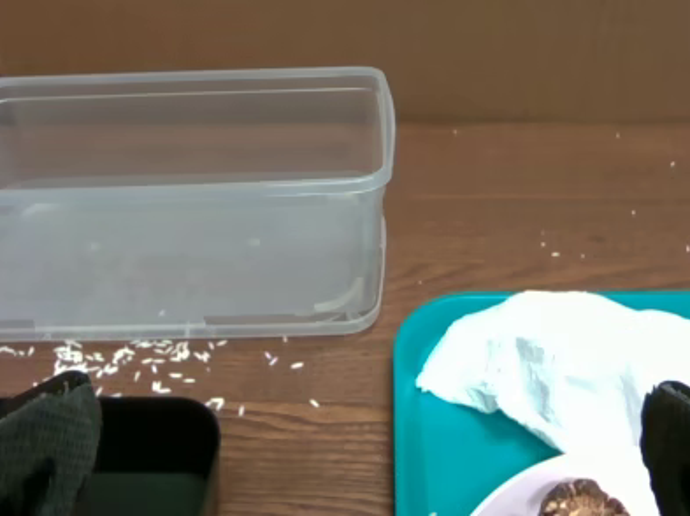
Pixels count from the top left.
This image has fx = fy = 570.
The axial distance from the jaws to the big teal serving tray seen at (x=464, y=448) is 11.9 cm.
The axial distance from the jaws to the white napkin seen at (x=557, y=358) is 13.4 cm.
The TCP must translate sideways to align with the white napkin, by 8.5 cm right.
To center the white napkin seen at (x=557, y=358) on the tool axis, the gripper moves 8.5 cm right and 10.9 cm down.
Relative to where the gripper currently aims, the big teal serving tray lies 4.3 cm right and 15.1 cm down.
